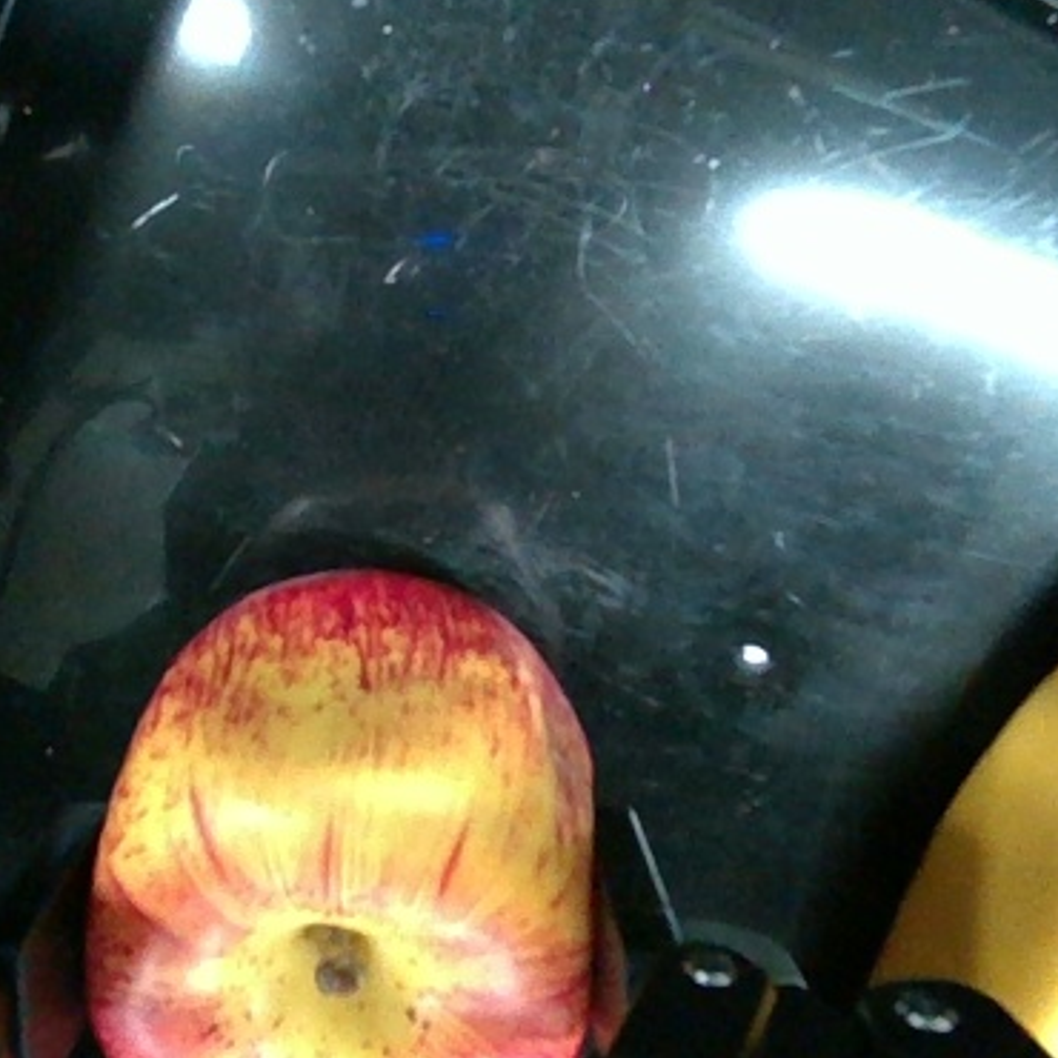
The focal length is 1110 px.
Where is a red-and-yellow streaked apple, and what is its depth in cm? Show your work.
Position in the image: (338, 922)
Opposite edges: (98, 862), (590, 862)
Span in pixels = 590 - 98 = 492 px
Actual span: about 6.0 cm
Distance = focal length * actual span / span in pixels = 1110 * 6.0 / 492 = 13.5 cm
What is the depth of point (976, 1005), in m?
0.105
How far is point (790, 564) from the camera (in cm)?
17.9
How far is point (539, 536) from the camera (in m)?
0.180
